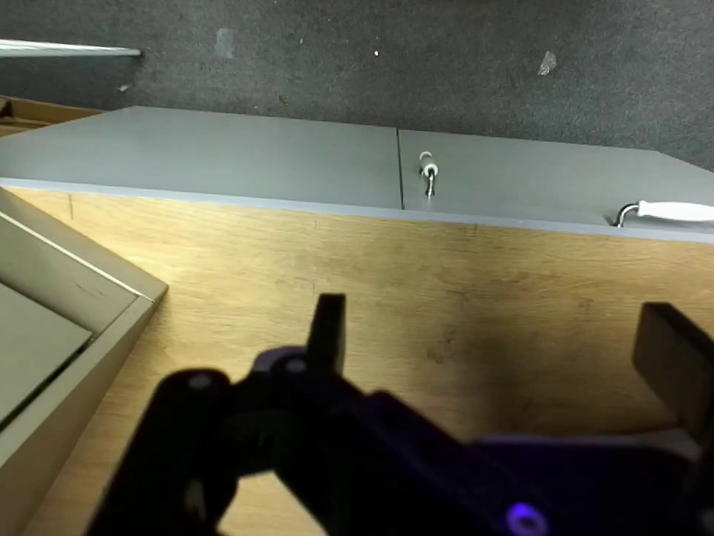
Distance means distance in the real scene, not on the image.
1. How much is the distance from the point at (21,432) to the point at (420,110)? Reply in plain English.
993 mm
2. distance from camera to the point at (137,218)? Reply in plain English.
The depth is 476 mm.
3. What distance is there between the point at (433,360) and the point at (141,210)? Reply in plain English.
It's about 295 mm.
